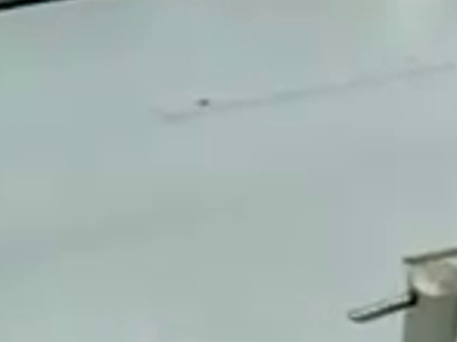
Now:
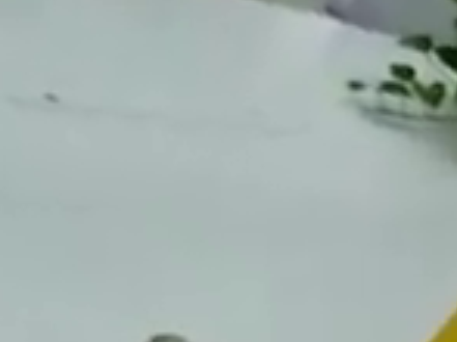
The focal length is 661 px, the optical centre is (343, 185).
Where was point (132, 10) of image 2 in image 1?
[243, 10]
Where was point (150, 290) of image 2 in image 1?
[373, 245]
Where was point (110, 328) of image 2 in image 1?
[345, 292]
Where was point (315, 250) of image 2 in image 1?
out of view
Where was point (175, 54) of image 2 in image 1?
[306, 33]
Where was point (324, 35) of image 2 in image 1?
out of view
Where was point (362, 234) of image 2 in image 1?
out of view
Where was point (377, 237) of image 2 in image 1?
out of view
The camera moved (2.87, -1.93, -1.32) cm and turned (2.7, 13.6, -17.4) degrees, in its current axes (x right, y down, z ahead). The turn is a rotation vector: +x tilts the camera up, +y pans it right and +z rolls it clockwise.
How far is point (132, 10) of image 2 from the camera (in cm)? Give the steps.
Same point in image 1: (243, 10)
Lens distortion: too large to triangulate
Estimated depth ~ 84.6 cm
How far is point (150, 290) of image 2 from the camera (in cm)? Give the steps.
Same point in image 1: (373, 245)
Lens distortion: too large to triangulate
Estimated depth ~ 35.0 cm
